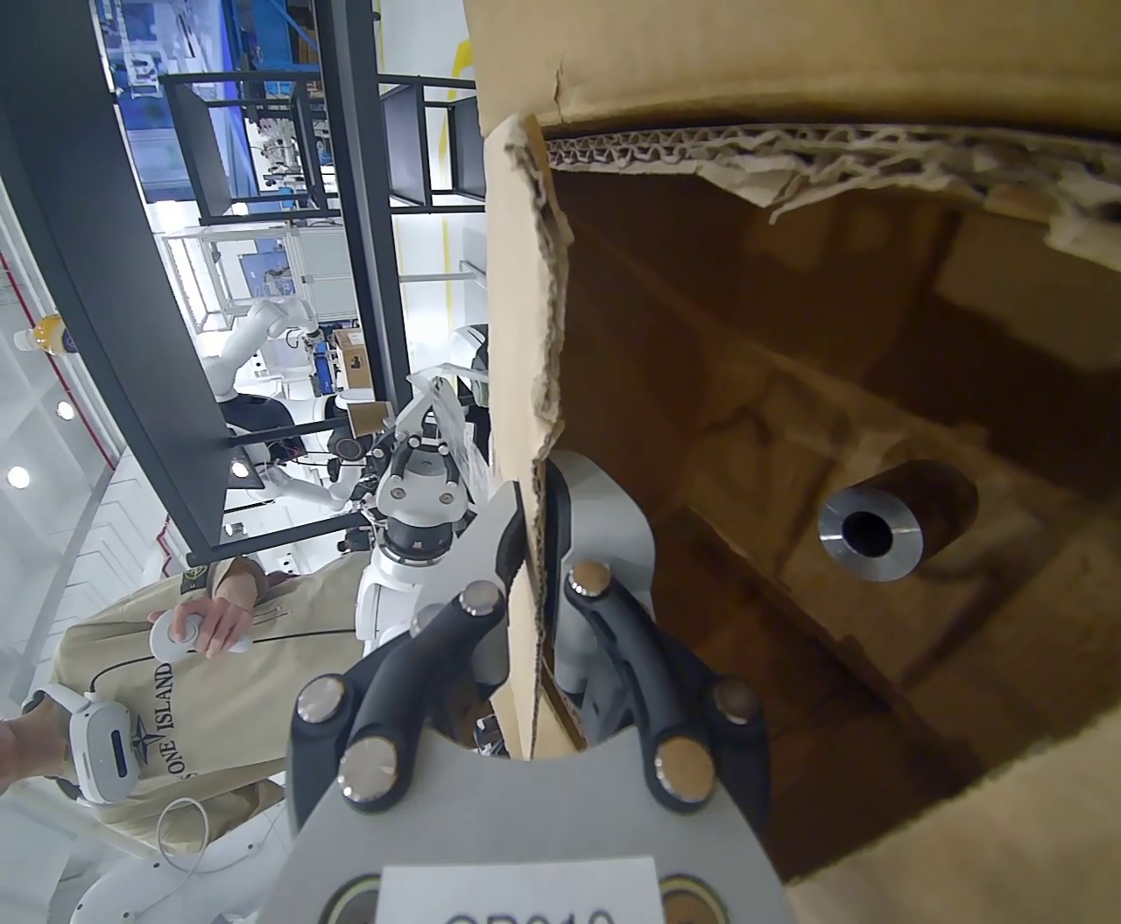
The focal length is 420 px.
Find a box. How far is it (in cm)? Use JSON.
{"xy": [815, 283], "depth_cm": 19.7}
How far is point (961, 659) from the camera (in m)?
0.178
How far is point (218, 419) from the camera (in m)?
0.799
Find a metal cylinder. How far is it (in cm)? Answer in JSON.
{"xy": [893, 521], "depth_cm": 15.0}
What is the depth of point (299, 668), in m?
0.650
